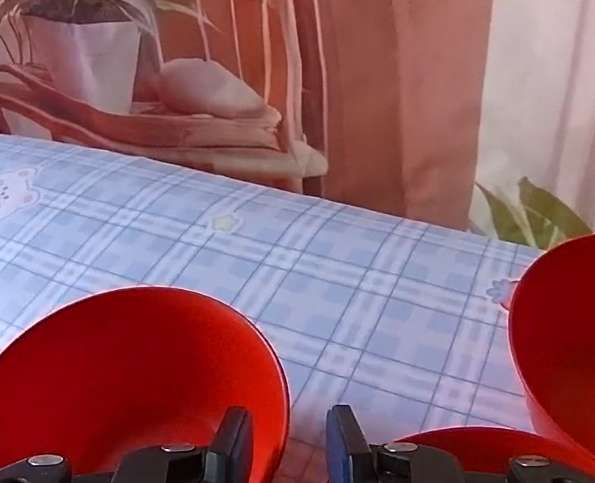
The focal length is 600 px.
How far does the surface at (x=27, y=157) sit from the surface at (x=301, y=124)? (in centimetres) Format: JSON
Answer: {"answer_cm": 21.1}
More than 31cm between the camera and the surface at (x=281, y=476)? Format: JSON
Answer: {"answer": false}
Not the pixel distance, the real one: how far is the surface at (x=107, y=104) from the surface at (x=546, y=306)? (in centimetres) Format: JSON
Answer: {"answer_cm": 41.1}
I'd like the distance from the camera to the surface at (x=107, y=104). (in centimetres) Format: JSON
Answer: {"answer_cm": 50.3}
Tell me the distance between the camera and the surface at (x=504, y=267). (in centimetres) Format: JSON
Answer: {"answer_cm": 30.0}
